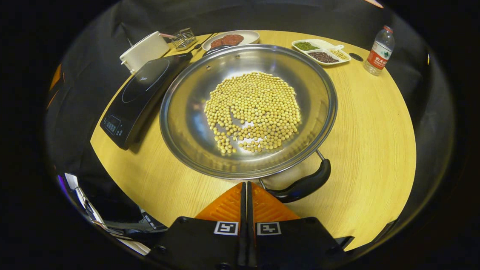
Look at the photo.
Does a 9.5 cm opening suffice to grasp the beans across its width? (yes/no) No.
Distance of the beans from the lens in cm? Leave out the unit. 22.8
